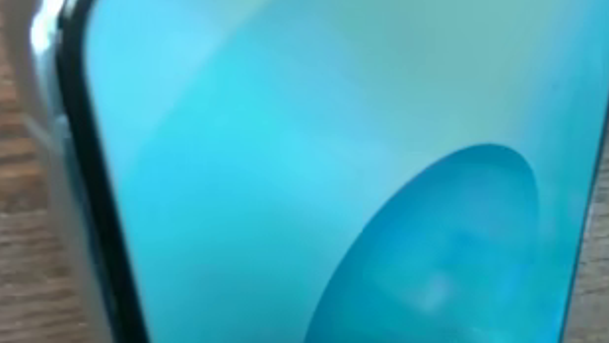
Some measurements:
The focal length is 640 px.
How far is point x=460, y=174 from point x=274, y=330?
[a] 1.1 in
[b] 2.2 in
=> [a] 1.1 in
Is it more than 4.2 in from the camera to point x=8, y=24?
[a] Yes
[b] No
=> [b] No
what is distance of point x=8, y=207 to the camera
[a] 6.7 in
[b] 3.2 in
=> [b] 3.2 in
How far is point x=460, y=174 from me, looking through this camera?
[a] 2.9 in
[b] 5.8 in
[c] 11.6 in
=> [a] 2.9 in
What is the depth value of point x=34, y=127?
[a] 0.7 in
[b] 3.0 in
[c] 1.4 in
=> [b] 3.0 in
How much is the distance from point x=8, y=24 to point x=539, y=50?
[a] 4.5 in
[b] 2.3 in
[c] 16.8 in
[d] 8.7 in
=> [b] 2.3 in
